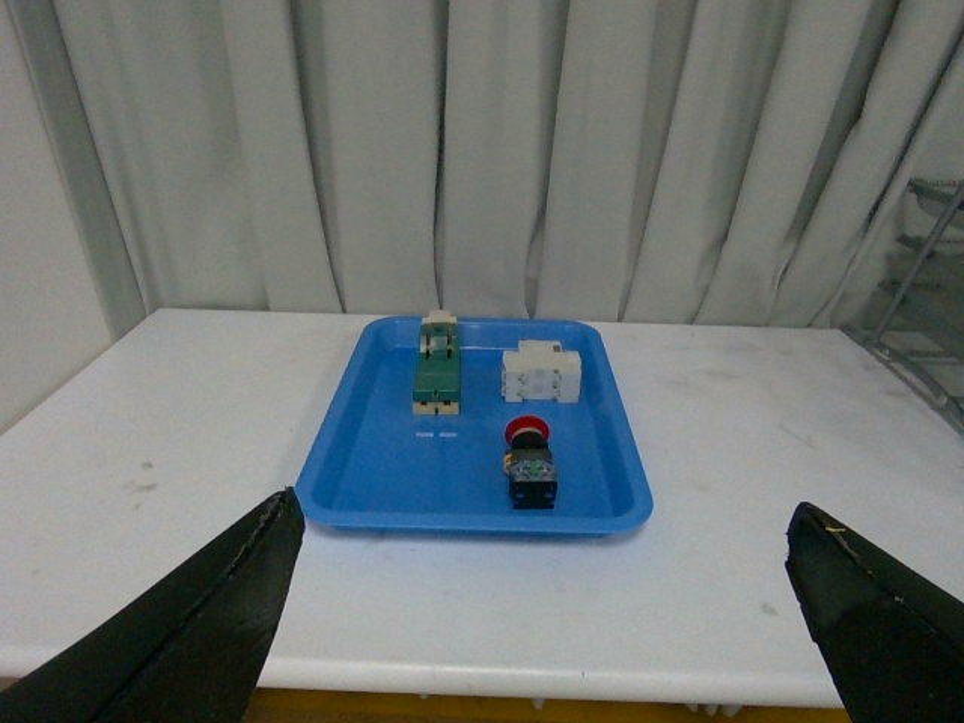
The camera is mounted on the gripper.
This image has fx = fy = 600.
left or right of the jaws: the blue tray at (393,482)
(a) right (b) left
b
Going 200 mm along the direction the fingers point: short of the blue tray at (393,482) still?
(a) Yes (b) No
a
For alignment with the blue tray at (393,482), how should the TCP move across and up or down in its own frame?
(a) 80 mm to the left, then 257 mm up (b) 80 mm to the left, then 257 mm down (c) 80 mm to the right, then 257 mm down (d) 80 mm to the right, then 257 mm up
b
